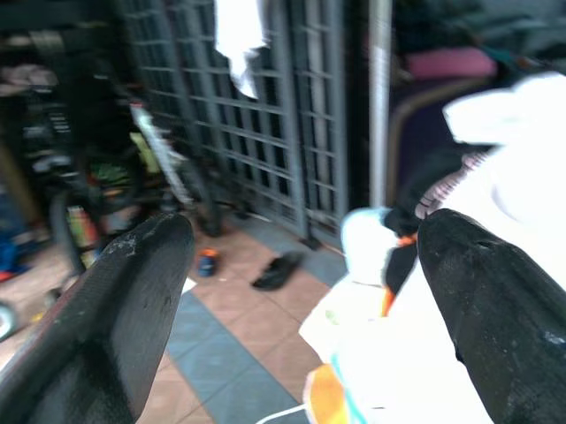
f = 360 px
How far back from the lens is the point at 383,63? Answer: approximately 110.1 cm
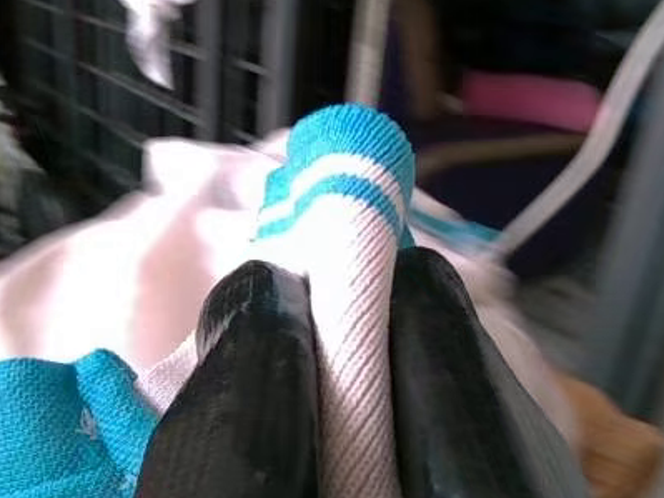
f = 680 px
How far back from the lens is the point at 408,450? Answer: approximately 6.3 cm
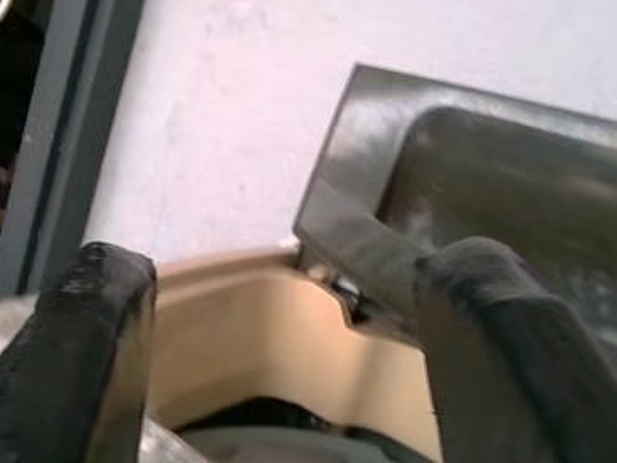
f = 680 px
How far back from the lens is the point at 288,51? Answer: approximately 69.0 cm
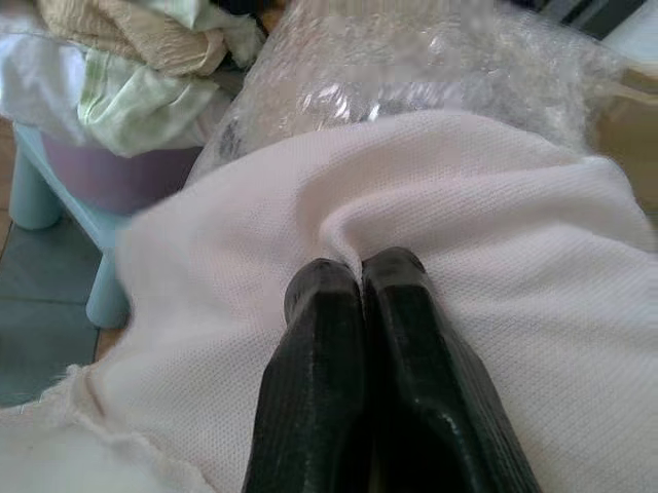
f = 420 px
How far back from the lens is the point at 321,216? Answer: approximately 10.1 cm
